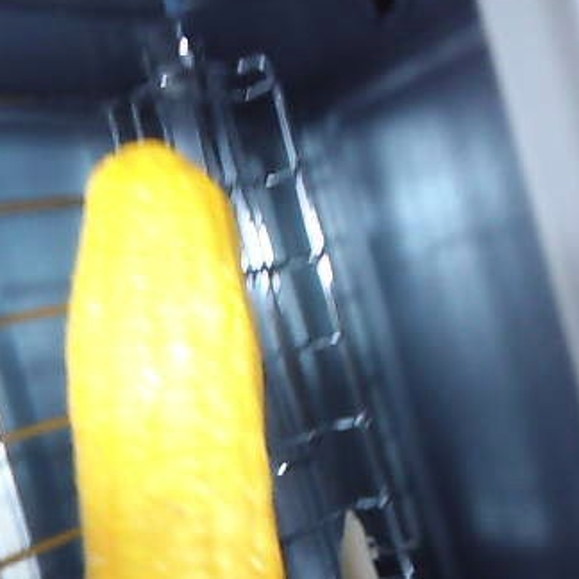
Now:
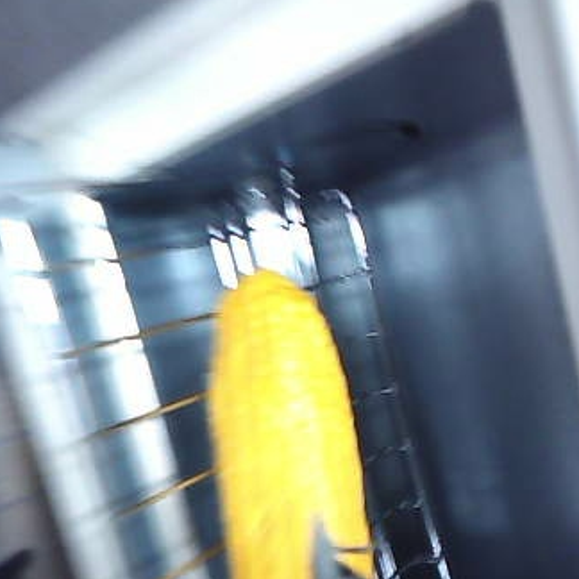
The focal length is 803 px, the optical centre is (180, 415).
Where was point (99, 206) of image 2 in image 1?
out of view
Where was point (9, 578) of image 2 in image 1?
on the gripper
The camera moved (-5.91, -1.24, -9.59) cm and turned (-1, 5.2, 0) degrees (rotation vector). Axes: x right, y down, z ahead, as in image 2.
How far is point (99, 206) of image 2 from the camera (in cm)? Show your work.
Match in image 1: out of view, so can't triangulate
Estimated depth ≈ 28.0 cm
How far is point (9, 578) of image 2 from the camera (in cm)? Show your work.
Match in image 1: it moves with the camera, so can't triangulate
Estimated depth ≈ 14.6 cm
